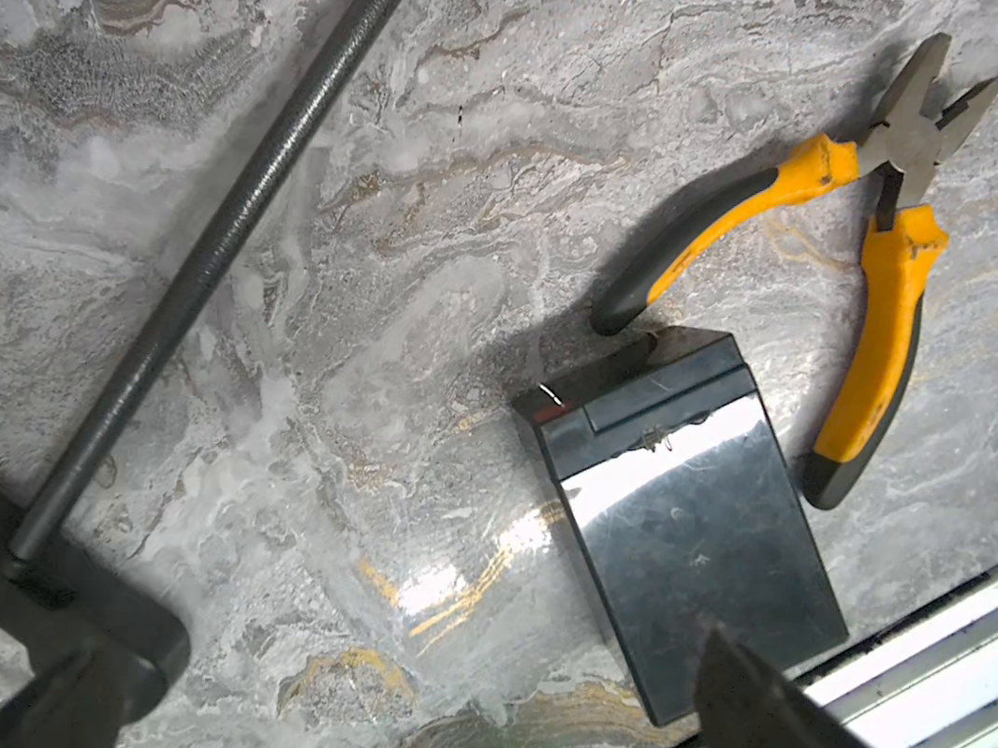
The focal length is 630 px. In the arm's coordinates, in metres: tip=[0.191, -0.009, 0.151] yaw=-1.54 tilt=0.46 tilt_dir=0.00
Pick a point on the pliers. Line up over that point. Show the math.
Pliers: at (909, 140)
Where the gripper would land: (408, 464)
Gap right in the image ~ 0.178 m
Gap up in the image ~ 0.111 m
Image right, in the arm's axes = (cos(yaw), sin(yaw)) = (cos(-1.54), sin(-1.54)) = (0.031, -1.000)
Image up, in the arm's axes = (-sin(yaw), cos(yaw)) = (1.000, 0.031)
Move = gap right * image right + gap up * image up = 0.178 * (0.031, -1.000) + 0.111 * (1.000, 0.031) = (0.117, -0.175) m
New position = tip + move = (0.191, -0.009) + (0.117, -0.175) = (0.308, -0.184) m
Distance to move = sqrt(0.117**2 + (-0.175)**2) = 0.211 m
Lined up before moving (within 0.02 m)? 0.211 >= 0.02, so no
